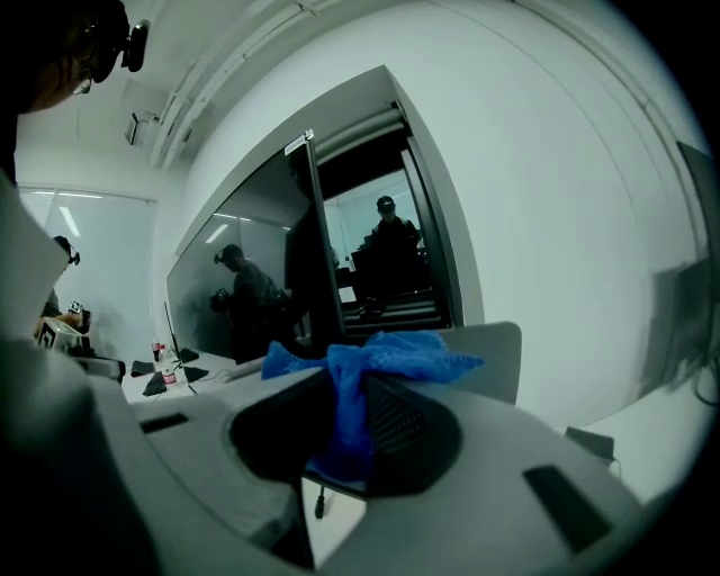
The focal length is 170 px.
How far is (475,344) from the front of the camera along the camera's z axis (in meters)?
0.192

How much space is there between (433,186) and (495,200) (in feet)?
1.009

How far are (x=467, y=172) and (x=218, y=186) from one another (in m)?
1.100

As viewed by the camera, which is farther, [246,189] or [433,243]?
[433,243]

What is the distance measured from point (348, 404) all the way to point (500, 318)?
29.3 centimetres

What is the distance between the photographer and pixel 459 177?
0.261 metres

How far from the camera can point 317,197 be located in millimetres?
112

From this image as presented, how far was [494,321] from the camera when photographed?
0.788ft

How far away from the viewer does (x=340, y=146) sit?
60.1 cm

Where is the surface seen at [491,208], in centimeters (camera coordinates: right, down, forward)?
(24.9, -13.8, 24.1)

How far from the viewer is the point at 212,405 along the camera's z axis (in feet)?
0.171

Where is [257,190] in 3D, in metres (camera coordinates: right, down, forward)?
(-0.088, -0.087, 0.133)

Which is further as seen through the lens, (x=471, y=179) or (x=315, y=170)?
(x=471, y=179)

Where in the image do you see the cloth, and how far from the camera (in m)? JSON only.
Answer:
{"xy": [362, 370], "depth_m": 0.099}

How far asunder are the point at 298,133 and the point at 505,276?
2.781 ft

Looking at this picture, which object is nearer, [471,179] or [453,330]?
[453,330]

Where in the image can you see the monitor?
(241, 288)

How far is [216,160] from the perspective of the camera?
30.70 inches

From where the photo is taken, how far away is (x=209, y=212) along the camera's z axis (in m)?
0.882
